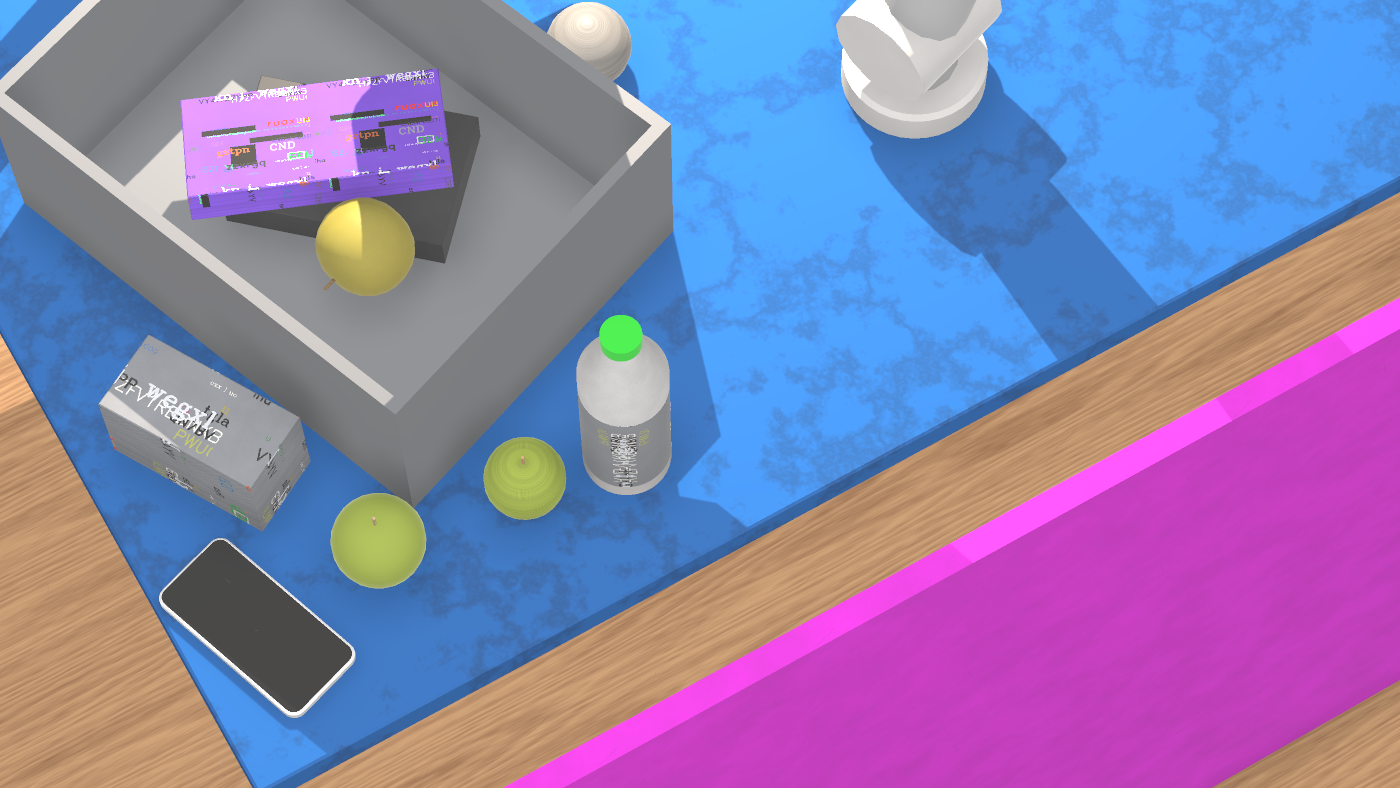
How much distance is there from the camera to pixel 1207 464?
2.623 metres

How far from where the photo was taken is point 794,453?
277.9 centimetres

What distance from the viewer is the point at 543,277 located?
2682mm

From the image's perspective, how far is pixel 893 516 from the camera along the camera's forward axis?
11.798ft

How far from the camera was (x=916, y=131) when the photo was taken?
2.874m

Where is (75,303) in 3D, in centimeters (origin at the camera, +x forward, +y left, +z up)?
(283.2, 47.4, 6.9)

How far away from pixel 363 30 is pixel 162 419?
399 millimetres

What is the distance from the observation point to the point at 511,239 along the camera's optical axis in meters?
2.850

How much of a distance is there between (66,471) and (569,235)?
1.097m

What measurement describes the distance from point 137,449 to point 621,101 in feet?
1.444

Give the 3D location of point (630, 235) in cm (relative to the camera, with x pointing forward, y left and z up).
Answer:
(278.1, 5.2, 11.8)

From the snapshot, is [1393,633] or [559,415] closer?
[559,415]

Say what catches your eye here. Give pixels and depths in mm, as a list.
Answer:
- phone (257, 627): 2714 mm
- box (315, 144): 2781 mm

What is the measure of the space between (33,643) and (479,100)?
36.17 inches

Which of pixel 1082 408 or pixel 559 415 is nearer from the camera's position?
pixel 559 415

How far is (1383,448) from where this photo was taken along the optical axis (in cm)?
282.9

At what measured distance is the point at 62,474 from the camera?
3617 mm

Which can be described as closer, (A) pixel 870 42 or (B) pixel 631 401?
(B) pixel 631 401
